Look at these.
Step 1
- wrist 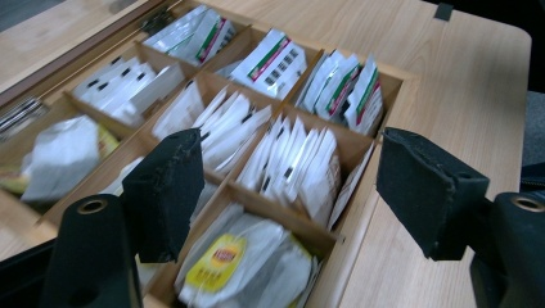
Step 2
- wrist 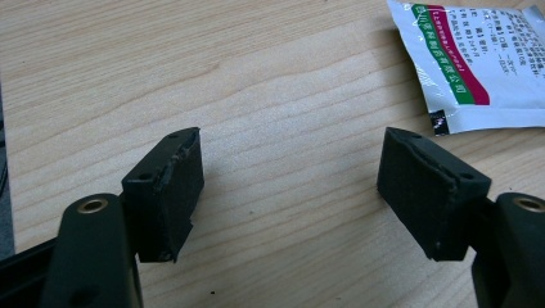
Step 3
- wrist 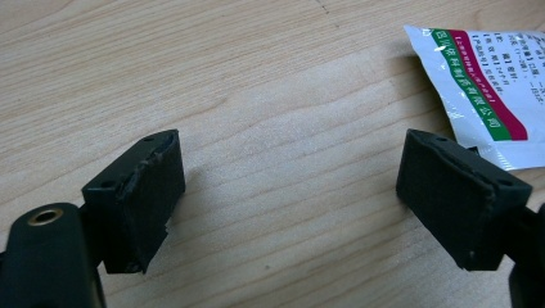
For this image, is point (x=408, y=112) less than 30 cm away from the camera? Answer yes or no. Yes.
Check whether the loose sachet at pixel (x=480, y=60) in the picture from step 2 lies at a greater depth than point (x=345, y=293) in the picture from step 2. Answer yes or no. Yes.
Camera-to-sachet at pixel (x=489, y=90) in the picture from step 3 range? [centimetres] From the lens, the sachet at pixel (x=489, y=90) in the picture from step 3 is about 10.6 cm away.
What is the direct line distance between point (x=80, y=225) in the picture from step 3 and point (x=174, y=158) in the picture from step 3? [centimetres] Measured in 3D, the distance from point (x=80, y=225) in the picture from step 3 to point (x=174, y=158) in the picture from step 3 is 3.1 cm.
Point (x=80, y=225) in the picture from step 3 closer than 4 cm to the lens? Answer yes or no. No.
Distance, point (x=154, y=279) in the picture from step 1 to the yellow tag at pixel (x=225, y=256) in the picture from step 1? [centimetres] The distance from point (x=154, y=279) in the picture from step 1 to the yellow tag at pixel (x=225, y=256) in the picture from step 1 is 3.5 cm.
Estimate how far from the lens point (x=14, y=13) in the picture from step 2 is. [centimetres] Along the camera's viewing axis, point (x=14, y=13) in the picture from step 2 is 13.4 cm out.
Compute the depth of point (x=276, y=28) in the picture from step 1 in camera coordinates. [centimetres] From where the picture was taken, point (x=276, y=28) in the picture from step 1 is about 24.4 cm away.
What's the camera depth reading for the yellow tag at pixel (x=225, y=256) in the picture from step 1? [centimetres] Seen from the camera, the yellow tag at pixel (x=225, y=256) in the picture from step 1 lies at a depth of 14.4 cm.
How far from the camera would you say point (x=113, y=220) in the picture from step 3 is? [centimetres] The range from the camera to point (x=113, y=220) in the picture from step 3 is 6.2 cm.
